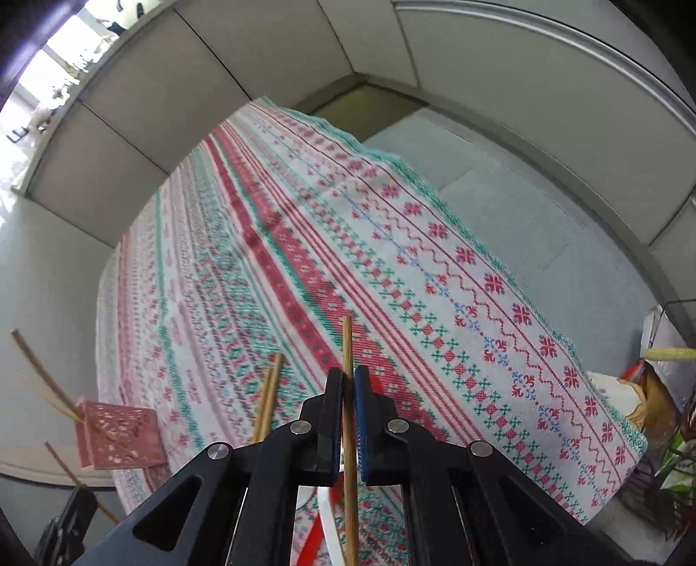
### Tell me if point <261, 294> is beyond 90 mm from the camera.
yep

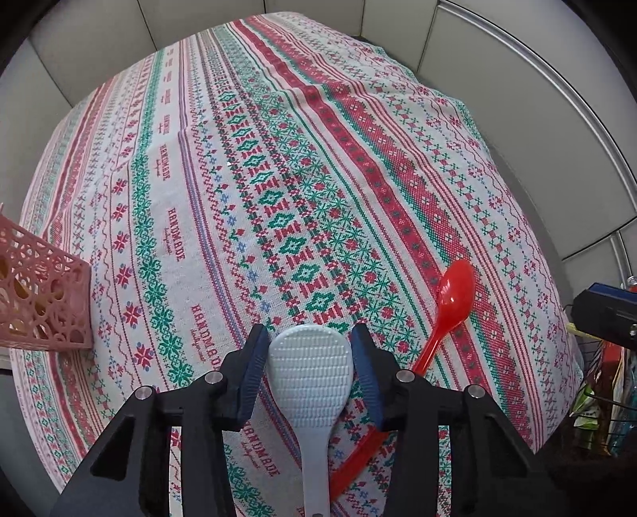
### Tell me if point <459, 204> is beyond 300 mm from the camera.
nope

